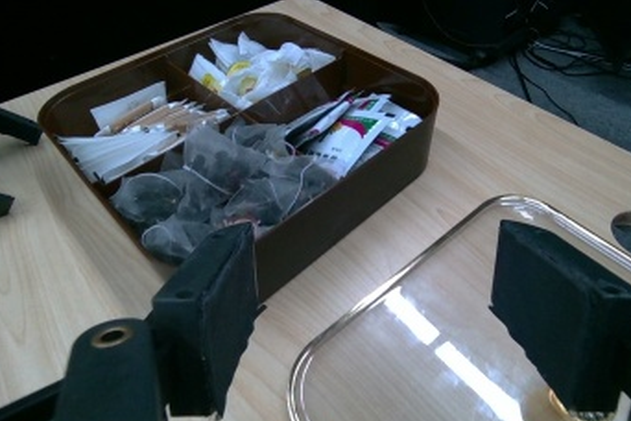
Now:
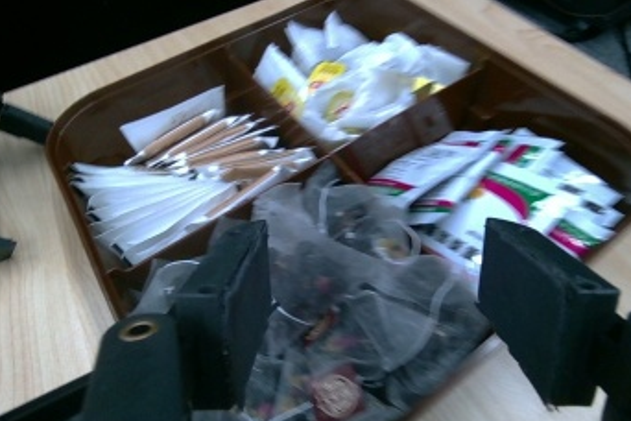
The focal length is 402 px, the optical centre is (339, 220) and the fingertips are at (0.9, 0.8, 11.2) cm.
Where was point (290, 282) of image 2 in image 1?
[212, 173]
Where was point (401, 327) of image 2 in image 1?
[282, 191]
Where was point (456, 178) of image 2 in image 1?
[322, 117]
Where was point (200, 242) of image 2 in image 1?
[155, 165]
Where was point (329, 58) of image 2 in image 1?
[241, 60]
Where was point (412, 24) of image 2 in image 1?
[301, 38]
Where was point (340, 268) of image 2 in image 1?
[243, 164]
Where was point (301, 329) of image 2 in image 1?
[221, 197]
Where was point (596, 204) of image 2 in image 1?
[402, 120]
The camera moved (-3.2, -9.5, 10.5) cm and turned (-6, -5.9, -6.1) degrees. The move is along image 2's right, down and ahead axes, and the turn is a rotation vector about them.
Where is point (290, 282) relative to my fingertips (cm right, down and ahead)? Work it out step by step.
In image 1: (212, 173)
Lens distortion: small
With the camera's turn undone = (212, 173) rotated by (6, 5.9, 6.1) degrees = (262, 120)
Disparity in y = 120 - 282 = -162 px
Pixels from centre = 120 - 220 = -100 px
Depth = (focal length * move down - pixels from centre * move ahead) / disparity = (402 * (-9.5) - (-100) * 10.5) / (-162) = (-3819 - (-1050)) / (-162) = -2769 / (-162) = 17.1 cm
Right of the camera = (x - centre x) * depth / focal length = (290 - 339) * 17.1 / 402 = -2.1 cm
Down from the camera = (y - centre y) * depth / focal length = (282 - 220) * 17.1 / 402 = 2.6 cm
Offset = (right, down, depth) - fingertips = (-2.1, 2.6, 17.1) - (0.9, 0.8, 11.2) = (-3.0, 1.8, 5.9) cm
Is that point where the fingertips would close? no
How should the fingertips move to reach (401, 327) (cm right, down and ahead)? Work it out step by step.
In image 1: (282, 191)
Lens distortion: small
With the camera's turn undone = (282, 191) rotated by (6, 5.9, 6.1) degrees = (329, 145)
Disparity in y = 145 - 327 = -182 px
Pixels from centre = 145 - 220 = -75 px
Depth = (focal length * move down - pixels from centre * move ahead) / disparity = (402 * (-9.5) - (-75) * 10.5) / (-182) = (-3819 - (-787.5)) / (-182) = -3031.5 / (-182) = 16.7 cm
Right of the camera = (x - centre x) * depth / focal length = (401 - 339) * 16.7 / 402 = 2.6 cm
Down from the camera = (y - centre y) * depth / focal length = (327 - 220) * 16.7 / 402 = 4.4 cm
Offset = (right, down, depth) - fingertips = (2.6, 4.4, 16.7) - (0.9, 0.8, 11.2) = (1.7, 3.6, 5.5) cm
Is that point where the fingertips would close? no
